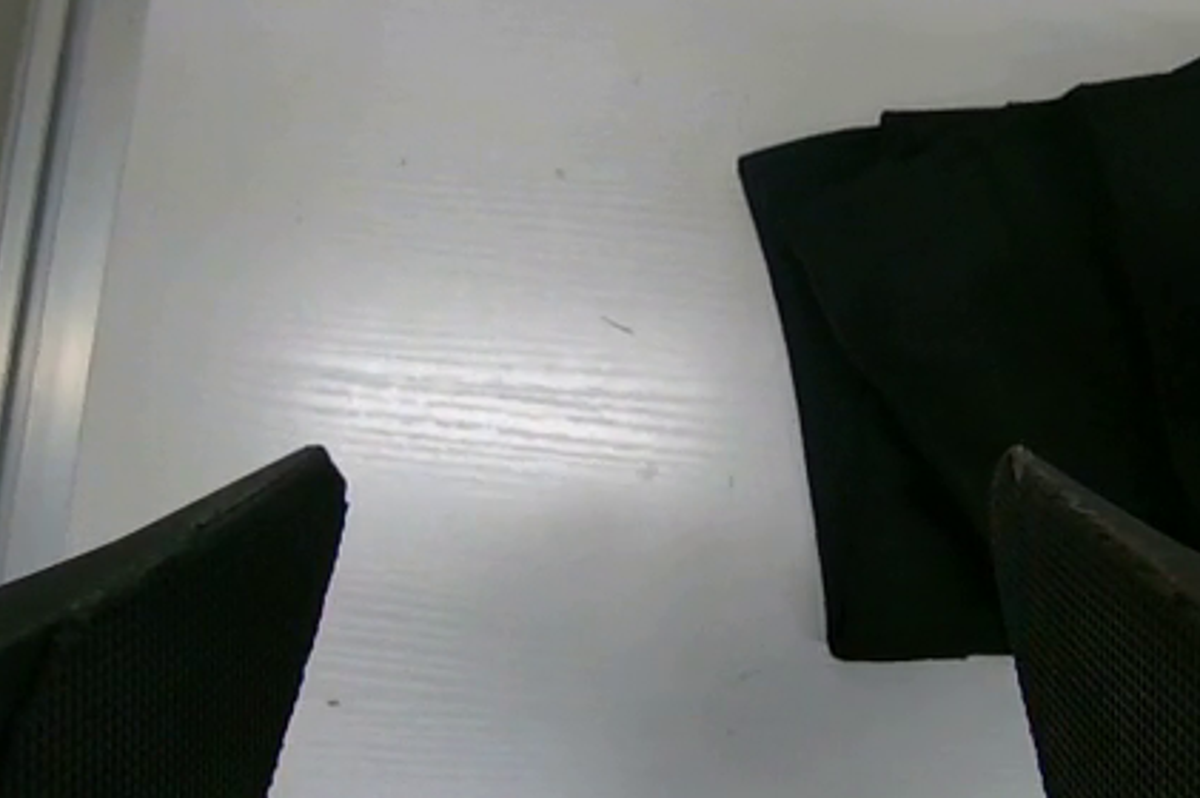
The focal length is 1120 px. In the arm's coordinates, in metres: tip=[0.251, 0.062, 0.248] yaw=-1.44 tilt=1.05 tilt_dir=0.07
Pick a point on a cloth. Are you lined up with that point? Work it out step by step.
Cloth: at (1107, 277)
Going straight down, the gripper lands at: (621, 500)
Error right in the image ≈ 0.160 m
Error up in the image ≈ 0.074 m
Image right, in the arm's axes = (cos(yaw), sin(yaw)) = (cos(-1.44), sin(-1.44)) = (0.130, -0.991)
Image up, in the arm's axes = (-sin(yaw), cos(yaw)) = (0.991, 0.130)
Move = error right × image right + error up × image up = 0.160 × (0.130, -0.991) + 0.074 × (0.991, 0.130) = (0.094, -0.149) m
Target = tip + move = (0.251, 0.062) + (0.094, -0.149) = (0.345, -0.087) m
Length of the move = √(0.094² + (-0.149)²) = 0.176 m
Lined up (within 0.02 m)? 0.176 ≥ 0.02, so no
